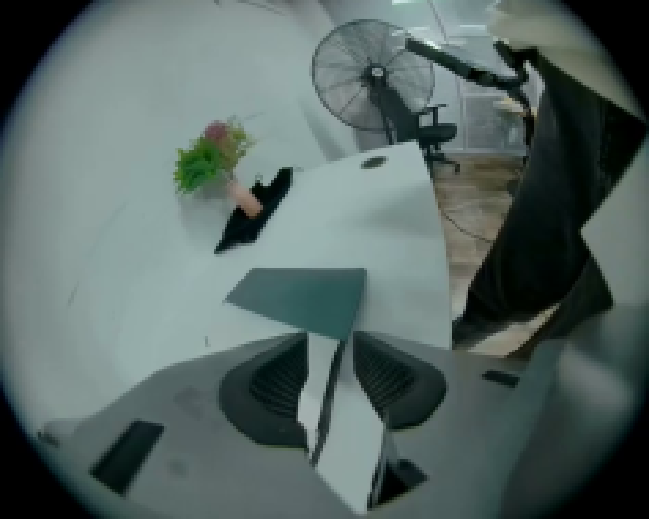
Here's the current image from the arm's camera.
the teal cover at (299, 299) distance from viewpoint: 0.182 meters
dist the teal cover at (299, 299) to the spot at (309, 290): 0.017 meters
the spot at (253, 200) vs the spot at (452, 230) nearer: the spot at (253, 200)
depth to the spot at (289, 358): 0.085 meters
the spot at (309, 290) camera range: 0.184 meters
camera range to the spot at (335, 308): 0.154 meters
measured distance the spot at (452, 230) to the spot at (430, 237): 1.094 meters
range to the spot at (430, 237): 0.148 meters
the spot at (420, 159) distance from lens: 0.247 meters
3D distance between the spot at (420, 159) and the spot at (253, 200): 0.458 meters
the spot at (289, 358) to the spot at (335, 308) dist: 0.077 meters
